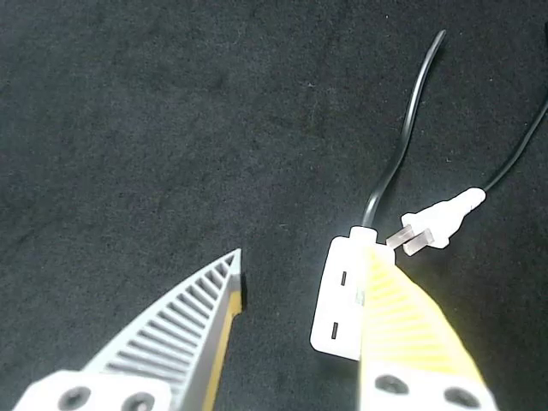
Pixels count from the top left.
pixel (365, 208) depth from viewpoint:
7.4in.
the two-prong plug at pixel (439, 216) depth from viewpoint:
6.9in.
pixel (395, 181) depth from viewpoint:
7.7in.
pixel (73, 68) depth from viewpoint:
8.9in.
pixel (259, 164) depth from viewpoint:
7.9in.
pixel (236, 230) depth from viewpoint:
7.5in.
